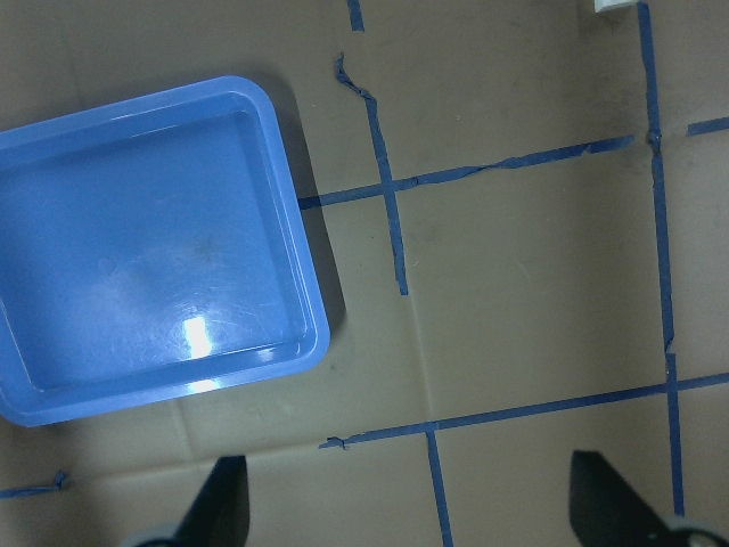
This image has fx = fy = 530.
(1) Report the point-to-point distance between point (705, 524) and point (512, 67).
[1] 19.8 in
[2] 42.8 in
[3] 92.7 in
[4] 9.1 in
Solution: [1] 19.8 in
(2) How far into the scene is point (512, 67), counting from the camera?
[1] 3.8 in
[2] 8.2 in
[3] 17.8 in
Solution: [3] 17.8 in
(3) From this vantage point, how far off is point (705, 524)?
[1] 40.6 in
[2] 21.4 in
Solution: [2] 21.4 in
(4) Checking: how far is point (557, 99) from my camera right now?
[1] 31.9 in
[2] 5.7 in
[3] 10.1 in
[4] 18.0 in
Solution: [4] 18.0 in
